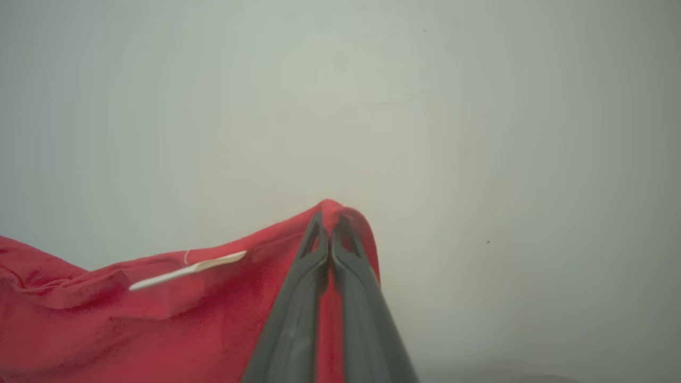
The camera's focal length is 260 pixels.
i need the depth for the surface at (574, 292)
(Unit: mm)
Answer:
516 millimeters
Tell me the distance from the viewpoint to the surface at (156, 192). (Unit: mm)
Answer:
554 millimeters
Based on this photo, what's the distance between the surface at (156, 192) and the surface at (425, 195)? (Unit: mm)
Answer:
563 millimeters
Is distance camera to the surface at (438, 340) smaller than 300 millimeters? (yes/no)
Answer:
No
